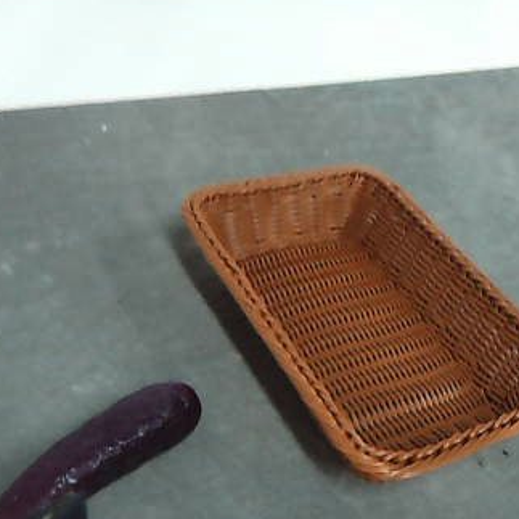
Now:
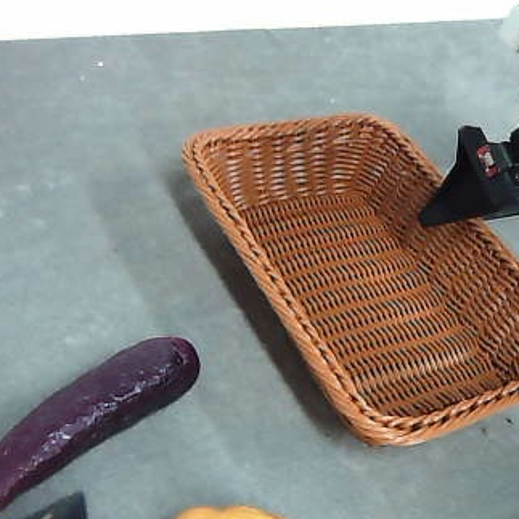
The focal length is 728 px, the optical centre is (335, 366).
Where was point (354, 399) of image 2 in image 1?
[349, 435]
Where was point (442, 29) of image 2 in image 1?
[431, 82]
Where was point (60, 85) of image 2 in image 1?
[66, 150]
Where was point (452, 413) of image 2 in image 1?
[445, 446]
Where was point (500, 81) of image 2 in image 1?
[487, 129]
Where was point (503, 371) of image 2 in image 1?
[497, 405]
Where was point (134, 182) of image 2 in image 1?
[137, 237]
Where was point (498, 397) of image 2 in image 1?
[491, 429]
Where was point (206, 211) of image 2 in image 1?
[205, 262]
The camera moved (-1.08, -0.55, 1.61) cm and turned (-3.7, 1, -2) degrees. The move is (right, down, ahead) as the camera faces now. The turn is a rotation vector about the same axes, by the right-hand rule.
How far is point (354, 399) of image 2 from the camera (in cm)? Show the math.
Same point in image 1: (349, 435)
Lens distortion: small
Without the rotation = (349, 435) rotated by (3.7, -1, 2) degrees = (335, 388)
Shift in x = 335 - 354 = -19 px
Pixels from centre = 335 - 335 = 0 px
Depth = (focal length * move right - pixels from centre * move ahead) / shift = (728 * (-1.08) - 0 * 1.61) / (-19) = (-786.24 - 0) / (-19) = -786.24 / (-19) = 41.4 cm
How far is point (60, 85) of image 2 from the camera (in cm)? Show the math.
Same point in image 1: (66, 150)
Lens distortion: small
Without the rotation = (66, 150) rotated by (3.7, -1, 2) degrees = (54, 86)
Shift in x = 54 - 60 = -6 px, too small to triangulate
Estimated depth: about 64.3 cm
